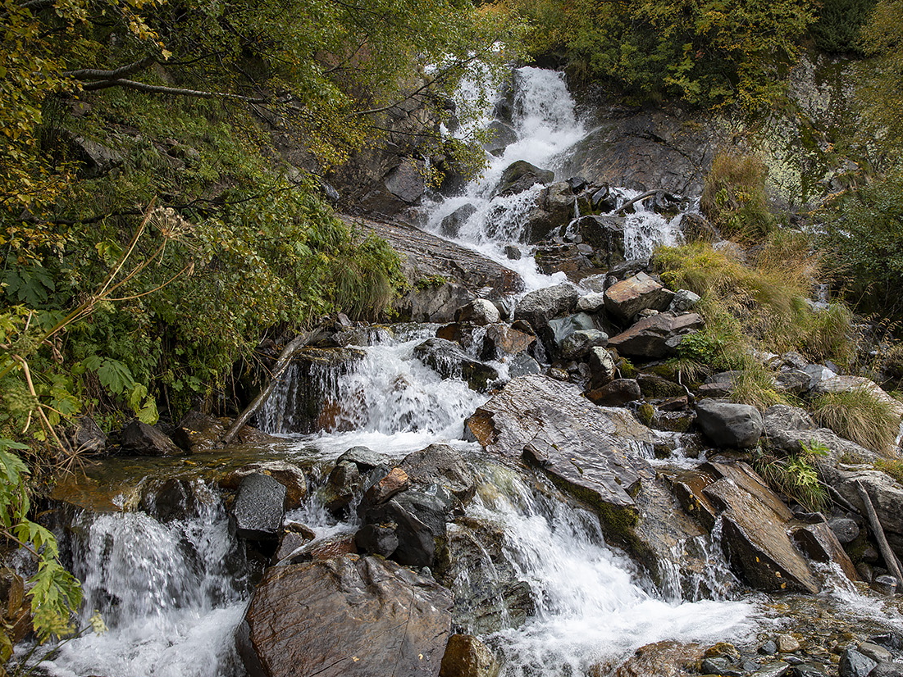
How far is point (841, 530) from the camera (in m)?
5.215
